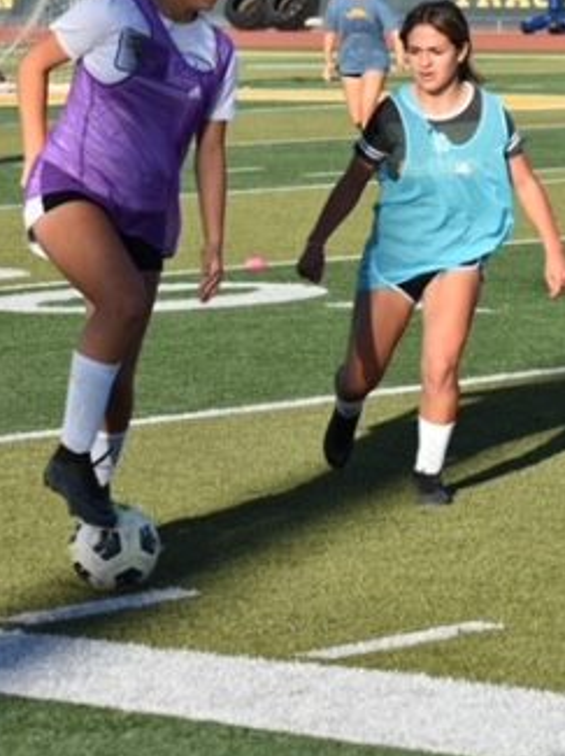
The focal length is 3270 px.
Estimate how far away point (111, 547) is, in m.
8.16
